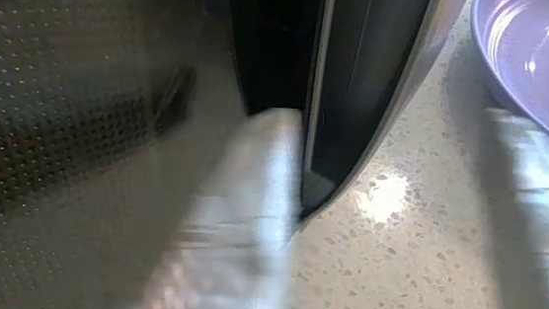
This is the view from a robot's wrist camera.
- 70 cm — is the surface at (418, 221) closer than that to the camera? True or false?
- true
- 50 cm — is the surface at (475, 253) closer than that to the camera? True or false?
- true
- 58 cm — is the surface at (339, 218) closer than that to the camera? True or false?
- true
